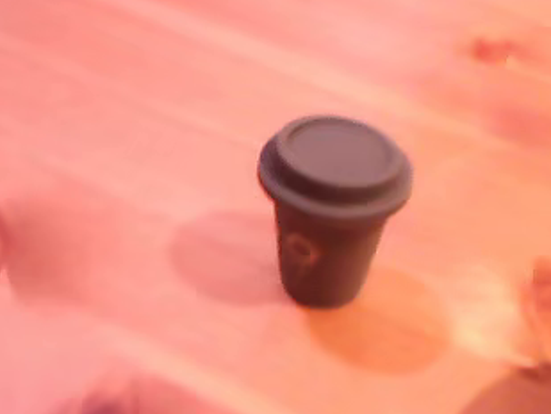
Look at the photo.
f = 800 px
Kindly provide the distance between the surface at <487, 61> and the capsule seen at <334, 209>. 0.159 meters
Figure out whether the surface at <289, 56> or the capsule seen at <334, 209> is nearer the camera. the capsule seen at <334, 209>
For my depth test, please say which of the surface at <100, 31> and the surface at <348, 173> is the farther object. the surface at <100, 31>
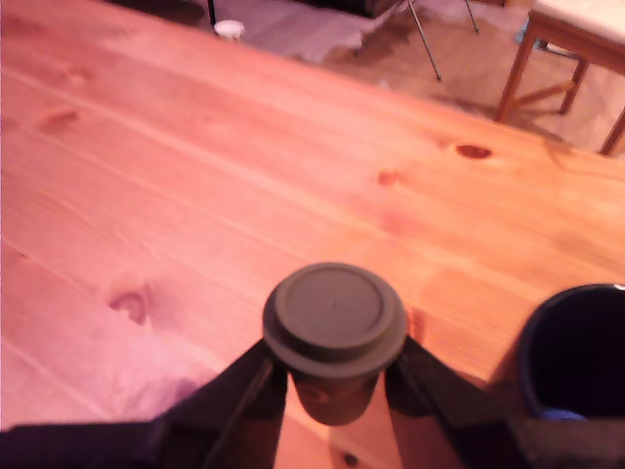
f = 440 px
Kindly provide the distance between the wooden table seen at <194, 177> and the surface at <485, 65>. 2.054 meters
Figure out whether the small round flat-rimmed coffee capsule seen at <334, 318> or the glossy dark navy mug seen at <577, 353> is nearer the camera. the small round flat-rimmed coffee capsule
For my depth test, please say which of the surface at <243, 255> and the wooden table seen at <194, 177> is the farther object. the wooden table seen at <194, 177>
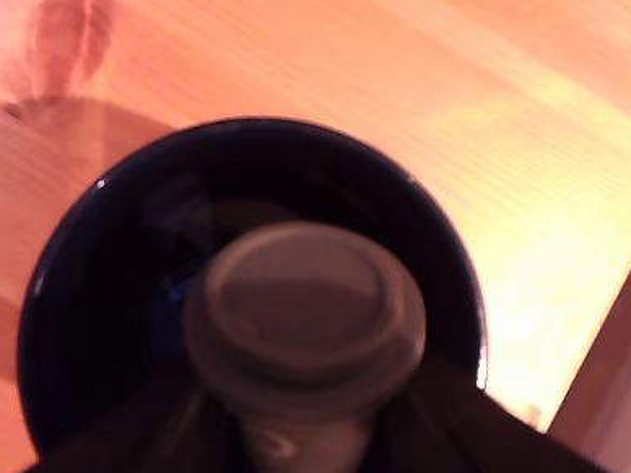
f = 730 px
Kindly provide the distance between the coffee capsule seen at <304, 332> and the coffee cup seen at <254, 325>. 0.007 meters
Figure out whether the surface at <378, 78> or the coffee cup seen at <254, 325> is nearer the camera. the coffee cup seen at <254, 325>
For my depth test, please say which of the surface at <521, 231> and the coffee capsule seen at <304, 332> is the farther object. the surface at <521, 231>
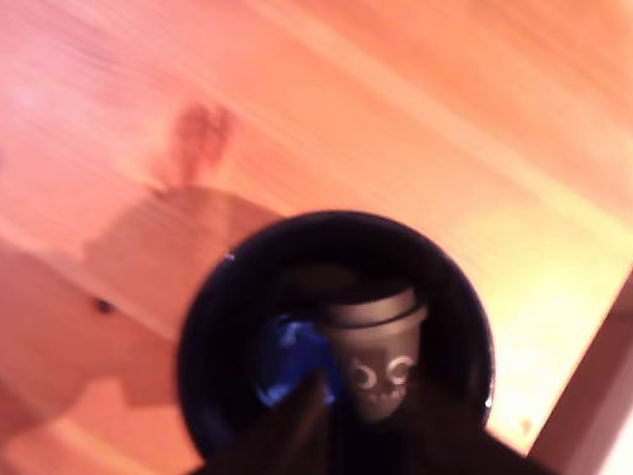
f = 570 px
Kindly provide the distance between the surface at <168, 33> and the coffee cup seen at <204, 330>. 0.146 meters
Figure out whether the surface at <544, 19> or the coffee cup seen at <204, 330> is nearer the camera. the coffee cup seen at <204, 330>
